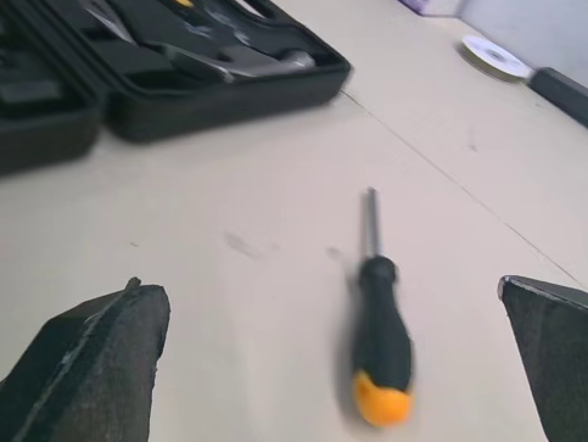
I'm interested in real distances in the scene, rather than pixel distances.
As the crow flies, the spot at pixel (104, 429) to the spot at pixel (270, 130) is 25.8 centimeters.
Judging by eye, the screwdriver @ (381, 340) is 18.9 centimeters from the camera.
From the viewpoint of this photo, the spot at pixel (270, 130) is 30.8 centimeters away.
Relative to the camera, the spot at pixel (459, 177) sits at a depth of 35.1 centimeters.
